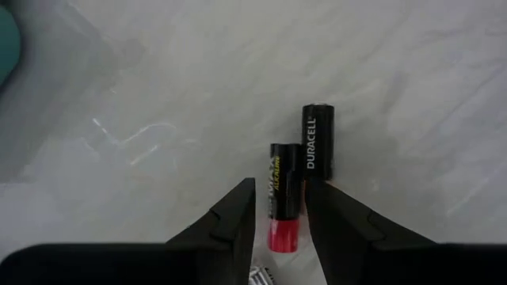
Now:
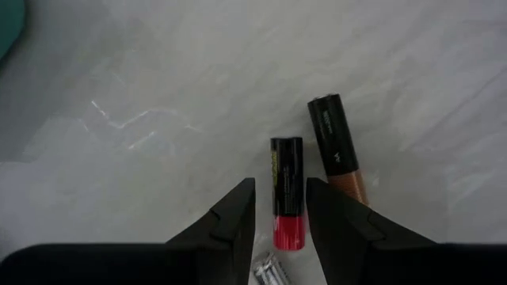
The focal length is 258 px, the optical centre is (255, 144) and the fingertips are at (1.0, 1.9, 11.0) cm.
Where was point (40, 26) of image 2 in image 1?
[37, 53]
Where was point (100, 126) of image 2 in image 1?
[101, 143]
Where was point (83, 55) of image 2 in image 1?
[80, 77]
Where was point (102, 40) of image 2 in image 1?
[98, 62]
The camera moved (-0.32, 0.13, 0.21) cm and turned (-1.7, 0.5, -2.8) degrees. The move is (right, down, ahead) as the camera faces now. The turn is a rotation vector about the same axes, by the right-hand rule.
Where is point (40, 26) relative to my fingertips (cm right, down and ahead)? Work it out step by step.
In image 1: (37, 53)
Lens distortion: small
Without the rotation = (37, 53) rotated by (1.7, -0.5, 2.8) degrees = (36, 33)
Disparity in y = 33 - 26 = 7 px, too small to triangulate
Depth: about 13.4 cm
Right of the camera: about -11.3 cm
Down from the camera: about -6.2 cm
From the fingertips = (right, down, depth) - fingertips = (-11.3, -6.2, 13.4) - (1.0, 1.9, 11.0) = (-12.3, -8.1, 2.4) cm
Between the fingers? no
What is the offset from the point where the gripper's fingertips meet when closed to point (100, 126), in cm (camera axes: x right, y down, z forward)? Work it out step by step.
In image 1: (101, 143)
Lens distortion: small
Without the rotation = (101, 143) rotated by (1.7, -0.5, 2.8) degrees = (98, 128)
Disparity in x = 98 - 100 = -2 px, too small to triangulate
Depth: about 13.1 cm
Right of the camera: about -8.0 cm
Down from the camera: about -1.0 cm
From the fingertips = (right, down, depth) - fingertips = (-8.0, -1.0, 13.1) - (1.0, 1.9, 11.0) = (-9.0, -2.9, 2.1) cm
Between the fingers? no
